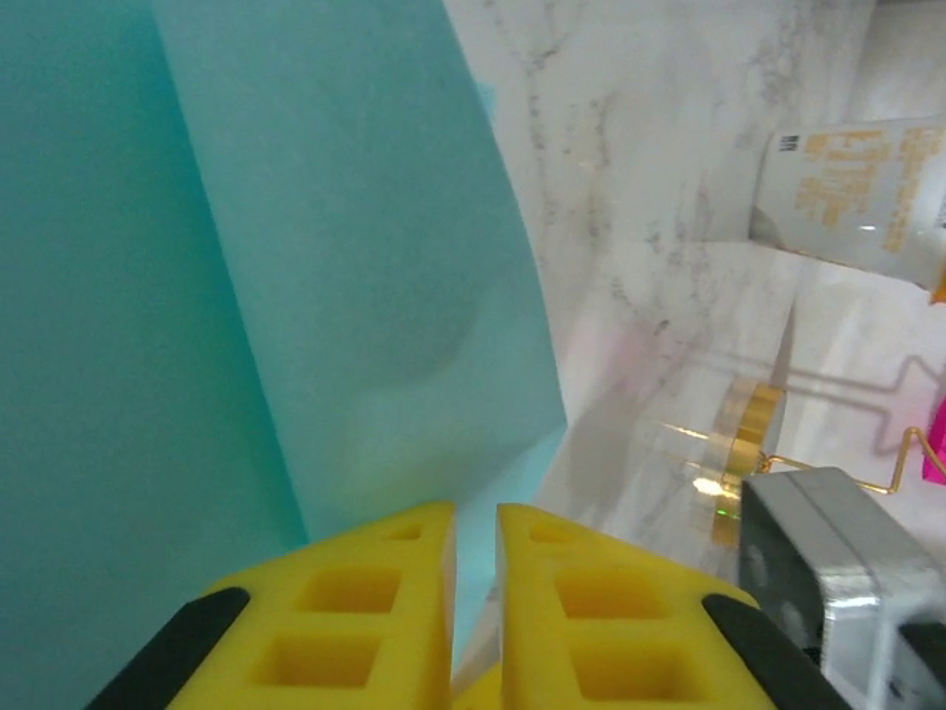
To line up with the teal-blue paper near [373, 232], the gripper must shift left.
The camera depth at the teal-blue paper near [373, 232] is 2.7 inches.
